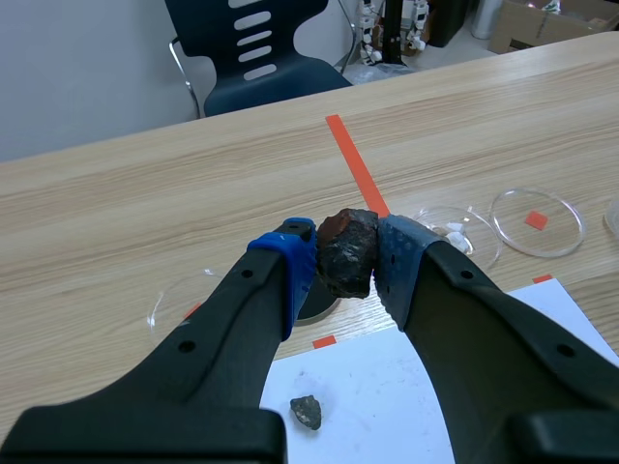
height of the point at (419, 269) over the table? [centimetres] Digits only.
22.1
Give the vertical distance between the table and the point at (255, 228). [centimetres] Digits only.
0.0
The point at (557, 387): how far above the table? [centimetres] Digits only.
24.8
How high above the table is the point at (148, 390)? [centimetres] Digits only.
25.3
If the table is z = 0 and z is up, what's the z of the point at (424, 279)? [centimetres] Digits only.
22.1
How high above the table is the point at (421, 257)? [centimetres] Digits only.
22.6
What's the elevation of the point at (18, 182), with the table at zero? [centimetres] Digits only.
0.0
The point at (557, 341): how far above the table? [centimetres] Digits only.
24.5
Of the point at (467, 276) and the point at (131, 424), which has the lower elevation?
point at (467, 276)
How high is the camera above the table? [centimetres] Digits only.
32.1
